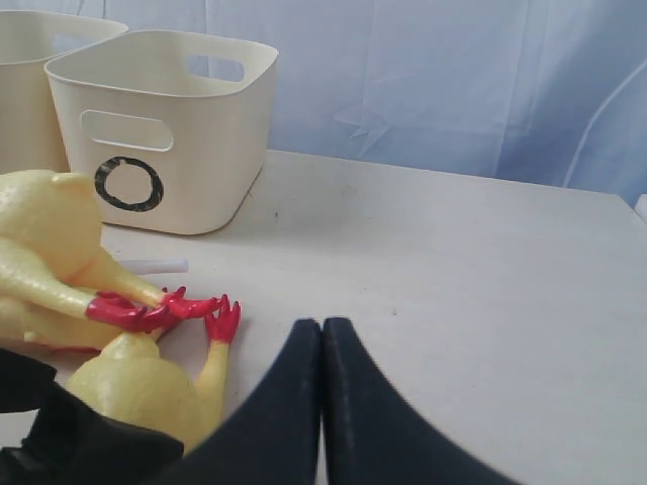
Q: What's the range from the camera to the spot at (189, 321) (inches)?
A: 15.4 inches from the camera.
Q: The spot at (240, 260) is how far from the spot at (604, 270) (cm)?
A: I get 37.3 centimeters.
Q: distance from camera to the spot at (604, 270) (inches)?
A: Close to 20.5 inches.
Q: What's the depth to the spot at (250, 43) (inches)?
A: Somewhere near 23.9 inches.
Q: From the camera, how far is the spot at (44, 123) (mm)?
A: Looks like 481 millimeters.
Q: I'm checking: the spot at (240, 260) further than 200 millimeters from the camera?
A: yes
